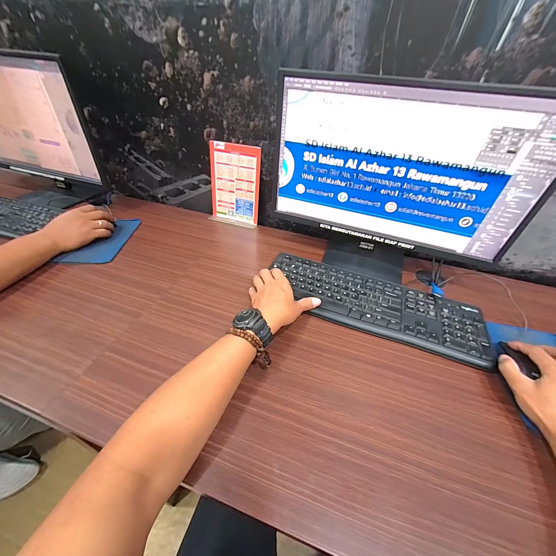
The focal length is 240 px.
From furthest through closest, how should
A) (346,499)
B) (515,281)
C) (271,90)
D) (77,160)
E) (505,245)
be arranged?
(77,160) → (515,281) → (271,90) → (505,245) → (346,499)

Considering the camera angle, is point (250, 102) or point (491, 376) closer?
point (491, 376)

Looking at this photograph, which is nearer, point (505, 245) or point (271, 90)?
point (505, 245)

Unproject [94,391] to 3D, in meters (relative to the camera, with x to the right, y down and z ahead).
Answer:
(-0.259, 0.161, 0.341)

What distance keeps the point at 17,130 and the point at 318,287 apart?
3.092ft

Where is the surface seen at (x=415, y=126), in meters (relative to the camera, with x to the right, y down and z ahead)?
(0.239, -0.263, 0.420)

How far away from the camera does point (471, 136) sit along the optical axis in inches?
15.77

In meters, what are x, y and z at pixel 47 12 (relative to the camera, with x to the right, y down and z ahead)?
(-0.574, -0.662, 0.605)

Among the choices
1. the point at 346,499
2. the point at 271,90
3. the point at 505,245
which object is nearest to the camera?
the point at 346,499

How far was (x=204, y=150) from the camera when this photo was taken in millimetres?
688

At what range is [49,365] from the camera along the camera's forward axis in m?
0.368

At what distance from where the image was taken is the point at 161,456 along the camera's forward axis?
0.786 feet

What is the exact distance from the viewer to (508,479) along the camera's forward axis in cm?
29.6

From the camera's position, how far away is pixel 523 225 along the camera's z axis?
0.437 meters

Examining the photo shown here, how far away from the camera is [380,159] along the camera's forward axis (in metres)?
0.468

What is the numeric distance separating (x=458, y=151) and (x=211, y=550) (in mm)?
806

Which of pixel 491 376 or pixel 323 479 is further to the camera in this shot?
pixel 491 376

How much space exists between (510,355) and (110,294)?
0.718 m

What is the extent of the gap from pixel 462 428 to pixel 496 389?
0.106 metres

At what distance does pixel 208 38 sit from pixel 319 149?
0.352 metres

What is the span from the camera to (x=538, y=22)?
0.384 meters

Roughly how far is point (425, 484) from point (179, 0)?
93.5 centimetres

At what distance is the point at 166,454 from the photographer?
243 millimetres
